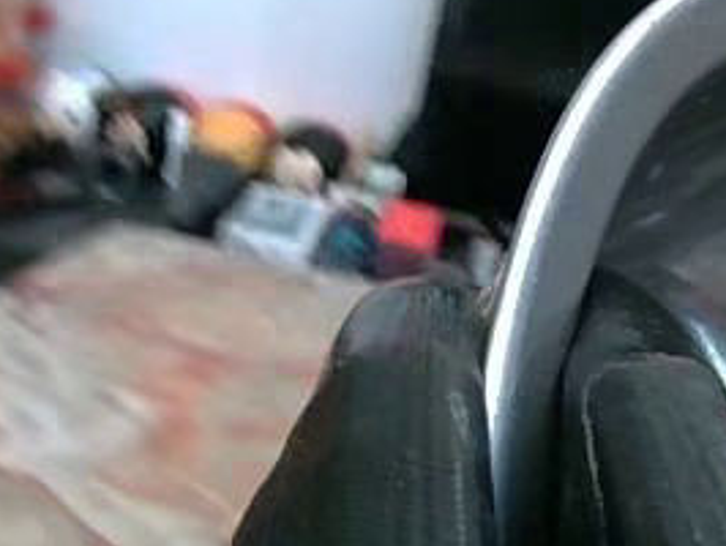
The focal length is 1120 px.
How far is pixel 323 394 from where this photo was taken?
7.4 cm

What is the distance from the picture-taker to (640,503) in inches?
2.53

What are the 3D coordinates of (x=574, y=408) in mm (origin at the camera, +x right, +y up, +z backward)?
(14, -9, -74)

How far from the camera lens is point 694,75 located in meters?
0.100

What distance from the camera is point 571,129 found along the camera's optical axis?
87 mm

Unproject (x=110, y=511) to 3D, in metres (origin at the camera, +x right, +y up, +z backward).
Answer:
(-0.108, -0.102, -0.485)

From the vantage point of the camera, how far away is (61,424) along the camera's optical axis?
0.548 metres

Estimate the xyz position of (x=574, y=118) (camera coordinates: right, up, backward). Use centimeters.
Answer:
(1.7, 1.3, -8.8)

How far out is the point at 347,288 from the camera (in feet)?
2.752

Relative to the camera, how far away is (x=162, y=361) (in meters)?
0.636

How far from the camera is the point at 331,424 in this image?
70 mm

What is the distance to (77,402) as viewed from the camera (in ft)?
1.874

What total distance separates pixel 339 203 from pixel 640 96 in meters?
1.235
